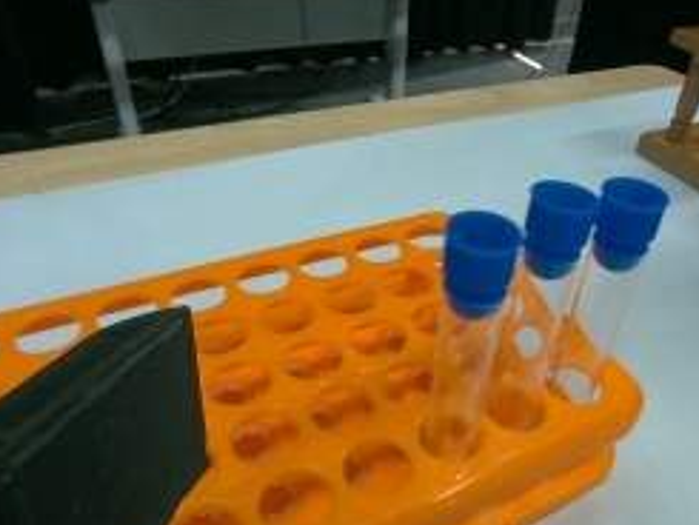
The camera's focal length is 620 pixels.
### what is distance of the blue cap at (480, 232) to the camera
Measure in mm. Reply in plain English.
Measured from the camera, the blue cap at (480, 232) is 131 millimeters away.

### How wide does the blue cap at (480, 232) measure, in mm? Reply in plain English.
For the blue cap at (480, 232), the width is 14 millimeters.

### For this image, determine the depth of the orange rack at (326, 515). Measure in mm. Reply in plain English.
In this image, the depth of the orange rack at (326, 515) is roughly 154 millimeters.

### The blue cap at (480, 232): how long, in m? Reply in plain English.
The longest visible dimension of the blue cap at (480, 232) is 0.023 meters.

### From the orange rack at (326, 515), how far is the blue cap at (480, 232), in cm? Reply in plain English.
The real-world distance between the orange rack at (326, 515) and the blue cap at (480, 232) is approximately 8.0 centimeters.

